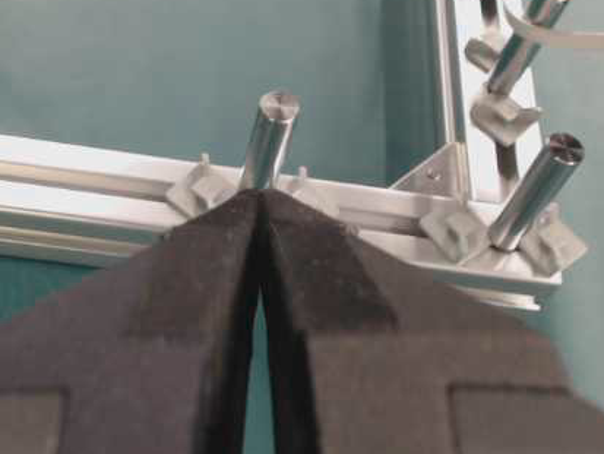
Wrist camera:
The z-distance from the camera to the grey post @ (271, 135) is 275 mm.
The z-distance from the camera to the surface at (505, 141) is 348 mm.
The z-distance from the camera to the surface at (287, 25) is 398 mm.
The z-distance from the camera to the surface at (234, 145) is 358 mm.
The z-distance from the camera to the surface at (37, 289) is 307 mm.
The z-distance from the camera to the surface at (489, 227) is 320 mm.
